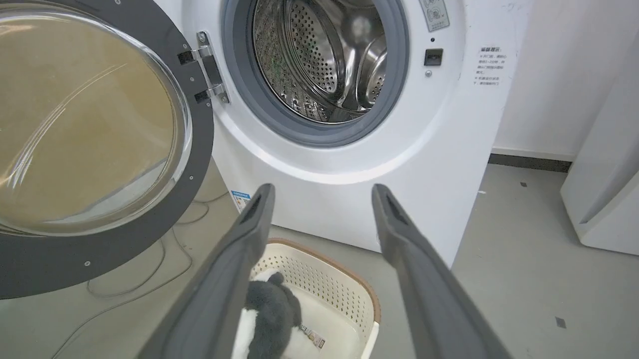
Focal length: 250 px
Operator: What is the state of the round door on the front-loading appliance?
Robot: The round door is open.
Operator: Estimate the true distance between the point at column 349, row 200 and the point at column 563, row 41. I need it in m.
Robot: ~0.713 m
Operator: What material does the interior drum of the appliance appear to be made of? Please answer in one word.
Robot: Metal
Operator: Tell me the distance from the viewpoint to the point at column 244, row 343. I need it in m.
Robot: ~0.364 m
Operator: The point at column 563, row 41 — depth? I need it in m.
Robot: ~0.608 m
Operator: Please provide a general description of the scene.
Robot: A white front-loading washing machine stands on a grey floor with its drum visible. A pale perforated basket holding a dark grey and white plush-looking item rests in front of it. Two grey gripper fingers extend into the view from the bottom, and a thin cable lies on the floor to the left.
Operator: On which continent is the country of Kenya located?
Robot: Kenya is located on the continent of Africa.
Operator: Depth comparison between the point at column 495, row 205 and the point at column 564, row 251: which is farther?
Robot: the point at column 495, row 205
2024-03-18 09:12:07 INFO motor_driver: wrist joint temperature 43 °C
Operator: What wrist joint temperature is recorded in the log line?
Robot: The recorded wrist joint temperature is 43 °C.
